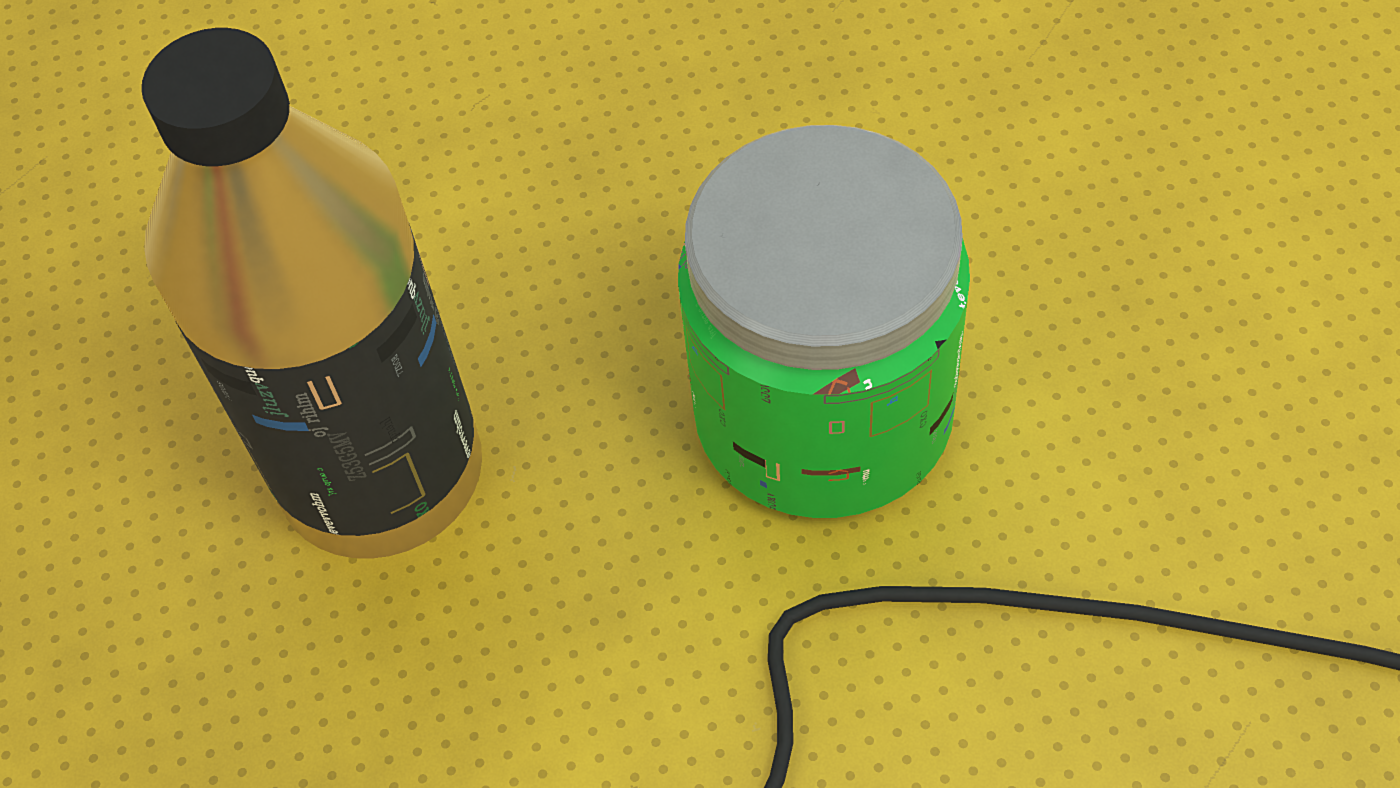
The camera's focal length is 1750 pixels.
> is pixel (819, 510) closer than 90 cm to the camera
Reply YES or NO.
YES.
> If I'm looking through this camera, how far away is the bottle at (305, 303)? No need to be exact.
42 cm.
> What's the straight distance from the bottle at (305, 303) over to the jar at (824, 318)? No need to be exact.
13 cm.
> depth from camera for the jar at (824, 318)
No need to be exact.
44 cm.
